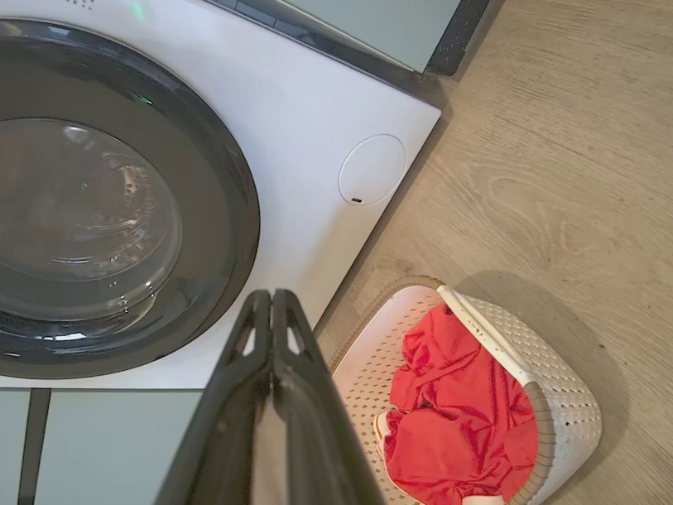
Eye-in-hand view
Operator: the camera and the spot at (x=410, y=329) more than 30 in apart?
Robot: no
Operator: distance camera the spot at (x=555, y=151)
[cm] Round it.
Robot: 51
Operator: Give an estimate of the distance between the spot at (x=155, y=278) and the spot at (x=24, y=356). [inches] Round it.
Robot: 8
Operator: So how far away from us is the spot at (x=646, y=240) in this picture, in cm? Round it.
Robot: 43
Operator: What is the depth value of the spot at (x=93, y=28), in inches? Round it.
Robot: 14
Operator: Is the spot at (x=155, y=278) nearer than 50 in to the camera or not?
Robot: yes
